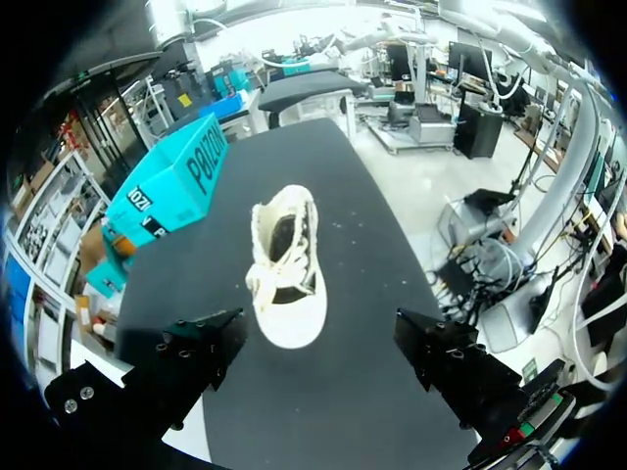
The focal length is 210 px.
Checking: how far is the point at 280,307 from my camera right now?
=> Around 22.8 cm
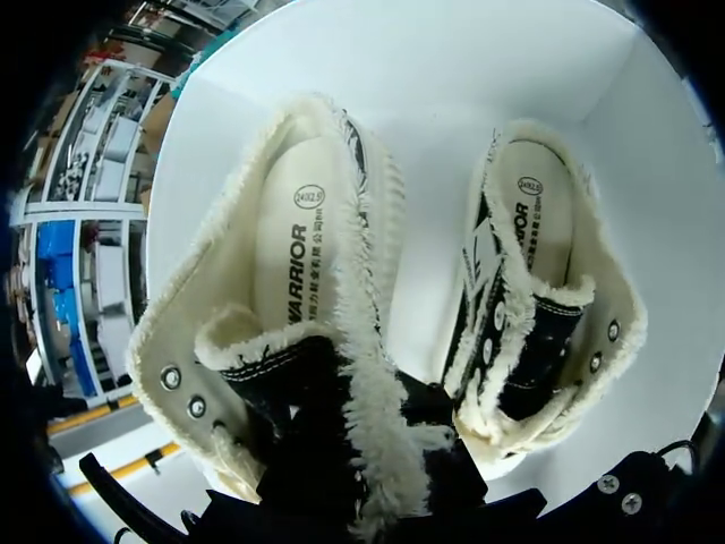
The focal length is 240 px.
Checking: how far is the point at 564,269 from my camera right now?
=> Around 11.9 cm
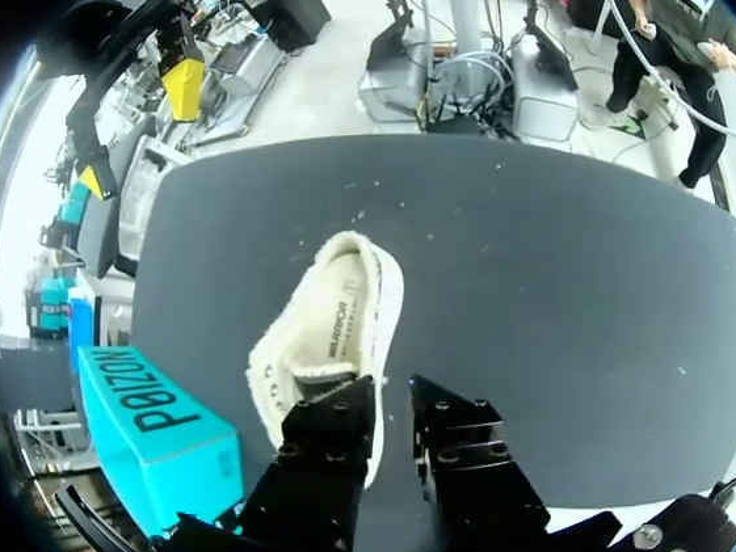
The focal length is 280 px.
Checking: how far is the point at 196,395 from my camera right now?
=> Around 34.0 cm
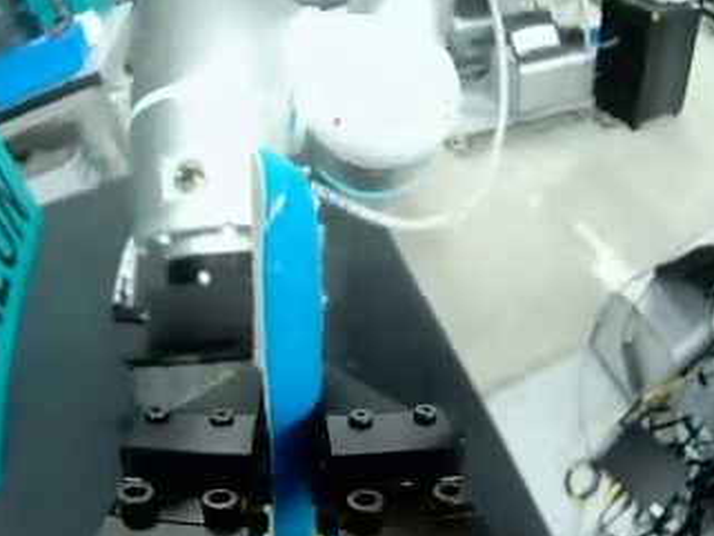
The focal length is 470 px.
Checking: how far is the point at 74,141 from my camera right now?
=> Around 147.9 cm
